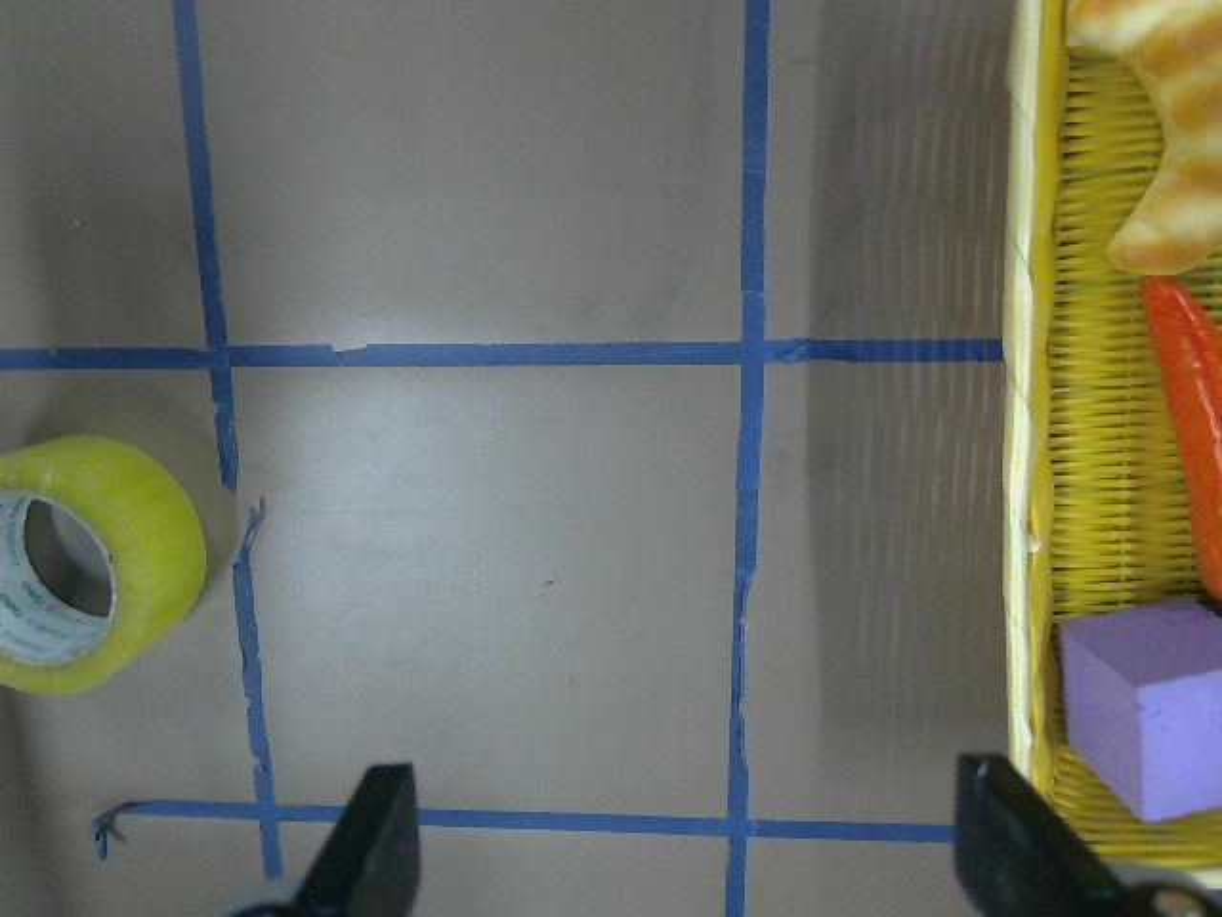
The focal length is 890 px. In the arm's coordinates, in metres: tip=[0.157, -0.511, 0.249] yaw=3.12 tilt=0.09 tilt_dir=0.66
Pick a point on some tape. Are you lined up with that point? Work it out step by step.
Tape: pixel (100, 482)
Spot straight below the gripper: (681, 501)
Offset right in the picture ≈ -0.252 m
Offset up in the picture ≈ 0.019 m
Picture right, in the arm's axes = (cos(yaw), sin(yaw)) = (cos(3.12), sin(3.12)) = (-1.000, 0.022)
Picture up, in the arm's axes = (-sin(yaw), cos(yaw)) = (-0.022, -1.000)
Move = offset right · picture right + offset up · picture up = -0.252 · (-1.000, 0.022) + 0.019 · (-0.022, -1.000) = (0.252, -0.025) m
Target = tip + move = (0.157, -0.511) + (0.252, -0.025) = (0.409, -0.536) m
Length of the move = √(0.252² + (-0.025)²) = 0.253 m
Lined up (within 0.02 m)? 0.253 ≥ 0.02, so no
